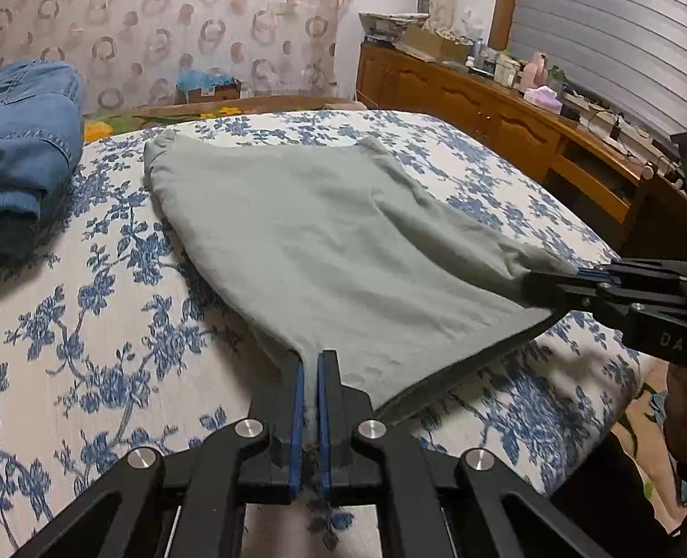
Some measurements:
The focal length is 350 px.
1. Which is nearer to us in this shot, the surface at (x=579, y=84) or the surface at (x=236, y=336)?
surface at (x=236, y=336)
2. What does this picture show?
It shows two black grippers at the edges of a grey-green cloth spread on a blue and white floral surface, with folded denim to the left and a wooden cabinet in the background.
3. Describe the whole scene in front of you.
A grey-green piece of fabric lies on a surface covered with a white cloth with a blue floral pattern, and black gripper jaws hold its near edge while another black gripper is at its right corner. Folded blue denim sits on the left. Behind are a patterned curtain and a long wooden cabinet with assorted items on top.
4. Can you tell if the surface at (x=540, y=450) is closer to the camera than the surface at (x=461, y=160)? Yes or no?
yes
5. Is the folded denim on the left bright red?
No, the folded denim on the left is blue.
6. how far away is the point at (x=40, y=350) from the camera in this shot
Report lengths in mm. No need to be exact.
136
